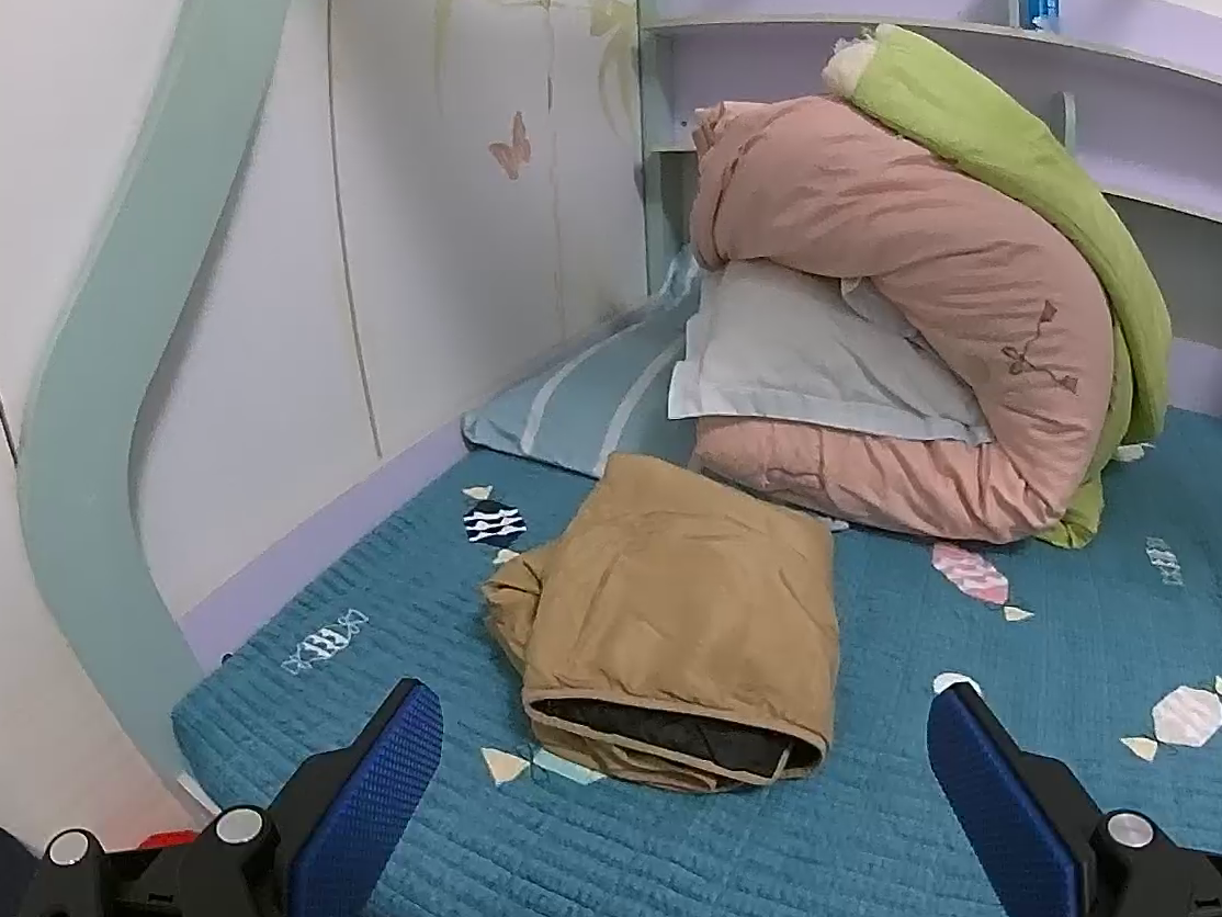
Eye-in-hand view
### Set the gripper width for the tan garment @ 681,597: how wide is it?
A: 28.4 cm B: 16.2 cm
A

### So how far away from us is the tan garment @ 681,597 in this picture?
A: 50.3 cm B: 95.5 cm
A

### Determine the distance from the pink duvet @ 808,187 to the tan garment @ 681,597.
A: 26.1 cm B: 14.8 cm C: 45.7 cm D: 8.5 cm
C

